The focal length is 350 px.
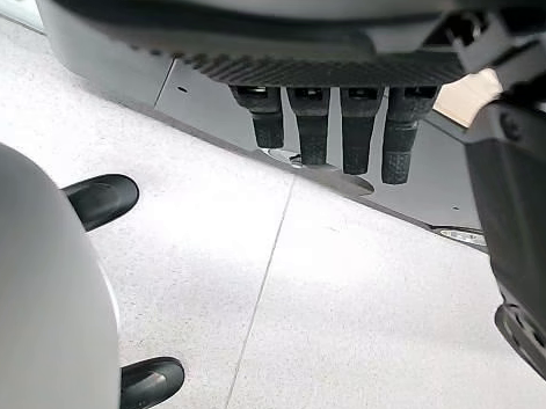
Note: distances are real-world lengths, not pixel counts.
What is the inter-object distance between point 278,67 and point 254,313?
579 mm

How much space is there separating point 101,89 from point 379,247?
0.526 m

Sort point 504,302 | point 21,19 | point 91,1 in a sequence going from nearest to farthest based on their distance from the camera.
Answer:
point 91,1 < point 504,302 < point 21,19

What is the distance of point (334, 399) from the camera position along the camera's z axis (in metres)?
0.631

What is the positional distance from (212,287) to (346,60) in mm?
580

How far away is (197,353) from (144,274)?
0.155 metres

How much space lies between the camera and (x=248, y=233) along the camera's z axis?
24.27 inches

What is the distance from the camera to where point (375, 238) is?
2.076ft

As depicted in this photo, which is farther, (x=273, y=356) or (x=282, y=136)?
(x=273, y=356)

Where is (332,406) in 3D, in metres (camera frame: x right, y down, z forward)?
(0.107, 0.357, 0.630)

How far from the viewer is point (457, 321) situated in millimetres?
657

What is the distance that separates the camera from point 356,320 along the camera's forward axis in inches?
24.94

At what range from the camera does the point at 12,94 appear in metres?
0.578

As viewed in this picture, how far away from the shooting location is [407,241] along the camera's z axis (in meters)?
0.639

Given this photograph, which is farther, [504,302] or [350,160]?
[350,160]

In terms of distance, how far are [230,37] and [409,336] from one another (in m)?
0.703

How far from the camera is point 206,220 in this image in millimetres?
612

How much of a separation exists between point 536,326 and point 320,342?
599mm

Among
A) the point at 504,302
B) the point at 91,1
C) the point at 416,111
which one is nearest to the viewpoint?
the point at 91,1

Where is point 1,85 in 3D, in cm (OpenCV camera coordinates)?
(-38.6, -17.4, 57.7)

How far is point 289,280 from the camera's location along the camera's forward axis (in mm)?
621

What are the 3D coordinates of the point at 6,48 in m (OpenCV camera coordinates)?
(-0.383, -0.230, 0.578)

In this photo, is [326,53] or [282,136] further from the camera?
[282,136]
